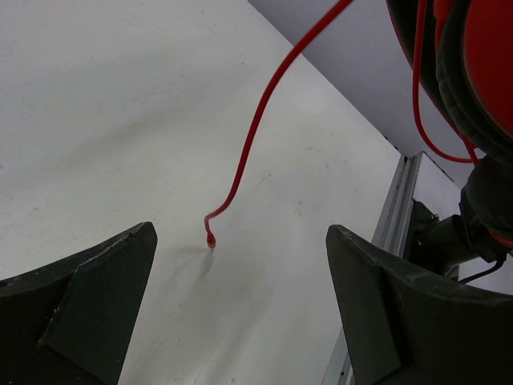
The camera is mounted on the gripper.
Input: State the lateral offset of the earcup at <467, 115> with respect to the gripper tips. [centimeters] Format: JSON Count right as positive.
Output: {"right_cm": 7.8}
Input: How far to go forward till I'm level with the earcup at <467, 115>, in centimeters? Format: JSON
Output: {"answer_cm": 0.6}
